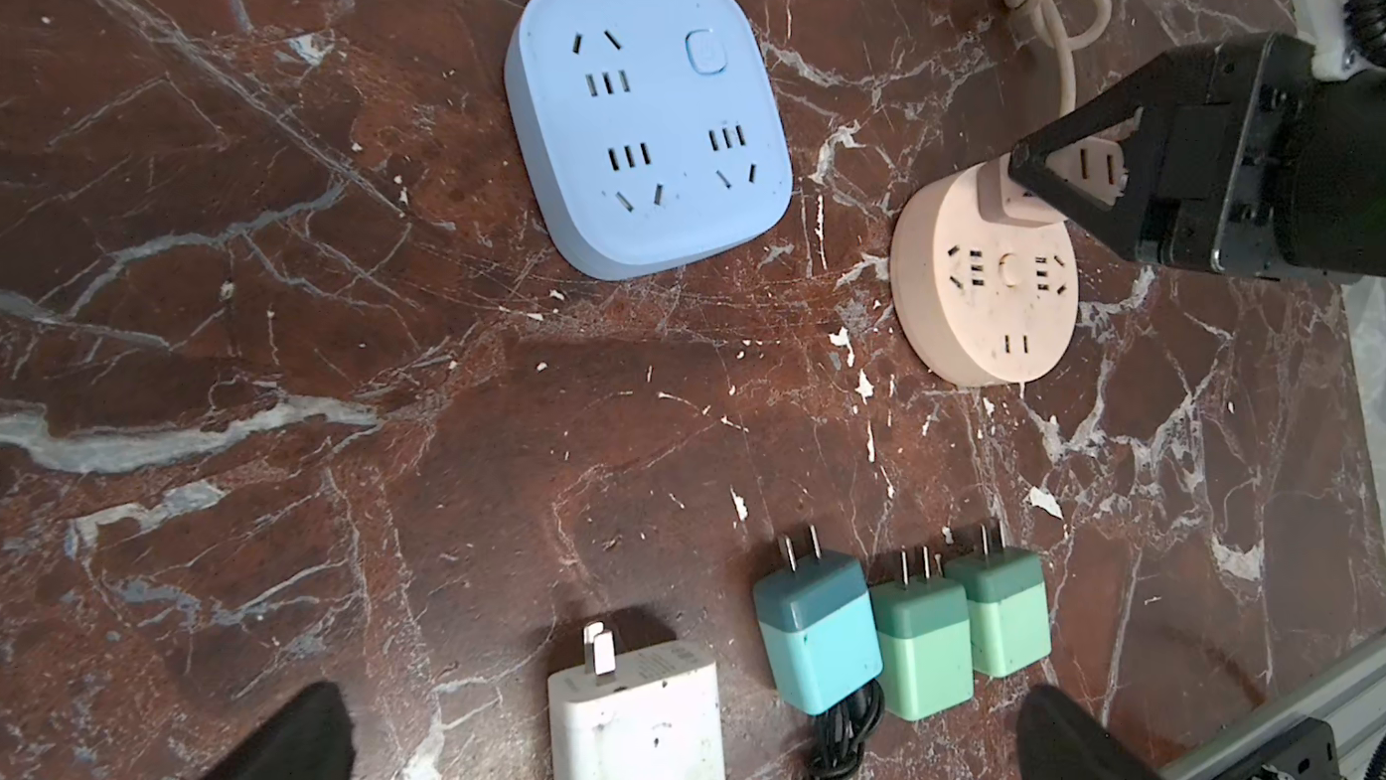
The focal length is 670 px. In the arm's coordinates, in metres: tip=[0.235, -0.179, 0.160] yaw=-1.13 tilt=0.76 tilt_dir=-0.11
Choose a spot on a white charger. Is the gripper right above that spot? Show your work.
White charger: at (633, 706)
Spot straight below the gripper: (483, 578)
Offset right in the picture ≈ 0.042 m
Offset up in the picture ≈ -0.037 m
Picture right, in the arm's axes = (cos(yaw), sin(yaw)) = (cos(-1.13), sin(-1.13)) = (0.427, -0.904)
Picture up, in the arm's axes = (-sin(yaw), cos(yaw)) = (0.904, 0.427)
Move = offset right × picture right + offset up × picture up = 0.042 × (0.427, -0.904) + (-0.037) × (0.904, 0.427) = (-0.016, -0.054) m
Goal = tip + move = (0.235, -0.179) + (-0.016, -0.054) = (0.219, -0.233) m
Length of the move = √((-0.016)² + (-0.054)²) = 0.056 m
Lined up (within 0.02 m)? 0.056 ≥ 0.02, so no
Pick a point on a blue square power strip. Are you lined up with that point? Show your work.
Blue square power strip: at (647, 122)
Spot straight below the gripper: (483, 578)
Offset right in the picture ≈ 0.044 m
Offset up in the picture ≈ 0.149 m
Picture right, in the arm's axes = (cos(yaw), sin(yaw)) = (cos(-1.13), sin(-1.13)) = (0.427, -0.904)
Picture up, in the arm's axes = (-sin(yaw), cos(yaw)) = (0.904, 0.427)
Move = offset right × picture right + offset up × picture up = 0.044 × (0.427, -0.904) + 0.149 × (0.904, 0.427) = (0.153, 0.024) m
Goal = tip + move = (0.235, -0.179) + (0.153, 0.024) = (0.388, -0.155) m
Length of the move = √(0.153² + 0.024²) = 0.155 m
Lined up (within 0.02 m)? 0.155 ≥ 0.02, so no
